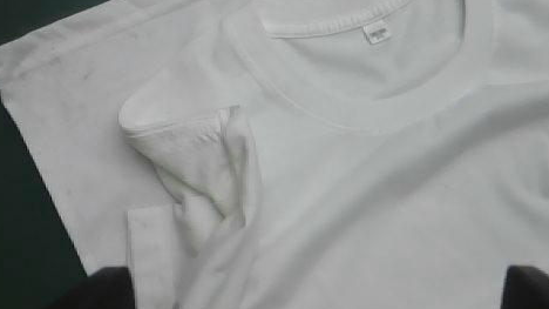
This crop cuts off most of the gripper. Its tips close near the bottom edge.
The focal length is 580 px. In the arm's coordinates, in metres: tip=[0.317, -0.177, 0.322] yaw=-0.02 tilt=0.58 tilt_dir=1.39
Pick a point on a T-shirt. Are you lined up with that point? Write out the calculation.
T-shirt: pixel (378, 121)
Going straight down, the gripper lands at: (284, 289)
Offset right in the image ≈ 0.063 m
Offset up in the image ≈ 0.104 m
Image right, in the arm's axes = (cos(yaw), sin(yaw)) = (cos(-0.02), sin(-0.02)) = (1.000, -0.020)
Image up, in the arm's axes = (-sin(yaw), cos(yaw)) = (0.020, 1.000)
Move = offset right * image right + offset up * image up = 0.063 * (1.000, -0.020) + 0.104 * (0.020, 1.000) = (0.065, 0.103) m
New position = tip + move = (0.317, -0.177) + (0.065, 0.103) = (0.382, -0.074) m
Distance to move = sqrt(0.065^2 + 0.103^2) = 0.122 m
Lined up (within 0.02 m)? 0.122 >= 0.02, so no
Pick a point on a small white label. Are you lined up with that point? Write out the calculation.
Small white label: pixel (375, 31)
Going straight down, the gripper lands at: (284, 289)
Offset right in the image ≈ 0.065 m
Offset up in the image ≈ 0.167 m
Image right, in the arm's axes = (cos(yaw), sin(yaw)) = (cos(-0.02), sin(-0.02)) = (1.000, -0.020)
Image up, in the arm's axes = (-sin(yaw), cos(yaw)) = (0.020, 1.000)
Move = offset right * image right + offset up * image up = 0.065 * (1.000, -0.020) + 0.167 * (0.020, 1.000) = (0.068, 0.166) m
New position = tip + move = (0.317, -0.177) + (0.068, 0.166) = (0.385, -0.011) m
Distance to move = sqrt(0.068^2 + 0.166^2) = 0.179 m
Lined up (within 0.02 m)? 0.179 >= 0.02, so no
